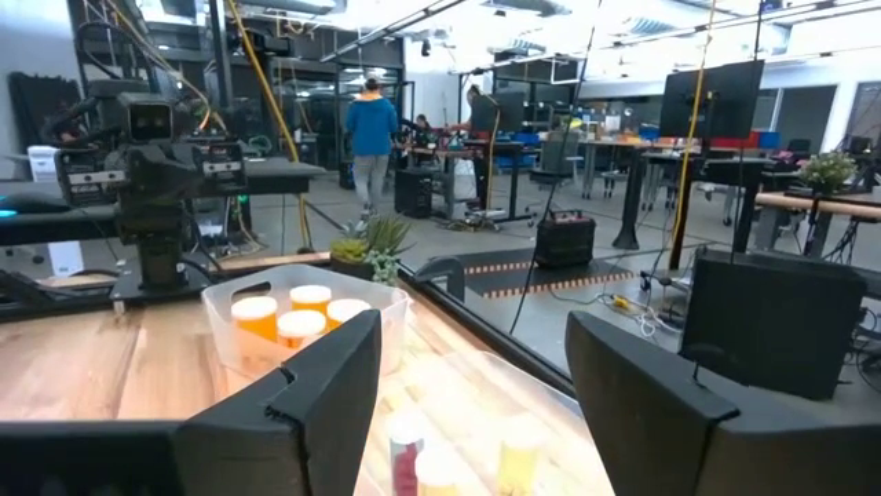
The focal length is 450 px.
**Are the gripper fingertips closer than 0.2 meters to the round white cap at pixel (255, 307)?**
No.

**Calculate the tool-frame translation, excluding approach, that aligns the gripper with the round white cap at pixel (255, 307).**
Left: 0.206 meters / down: 0.169 meters.

